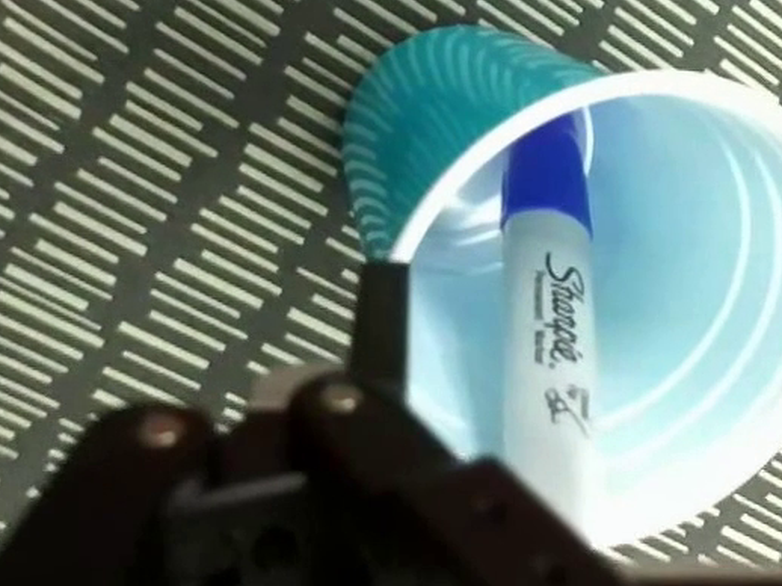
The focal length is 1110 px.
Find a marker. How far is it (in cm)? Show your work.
Location: (551, 330)
Opposite edges: (509, 325), (594, 325)
Size in the image = 594 - 509 = 85 px
Actual size ~ 1.8 cm
Distance = focal length * actual size / size in the image = 1110 * 1.8 / 85 = 23.5 cm
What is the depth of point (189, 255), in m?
0.302
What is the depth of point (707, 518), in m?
0.371
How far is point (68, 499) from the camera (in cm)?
10.3
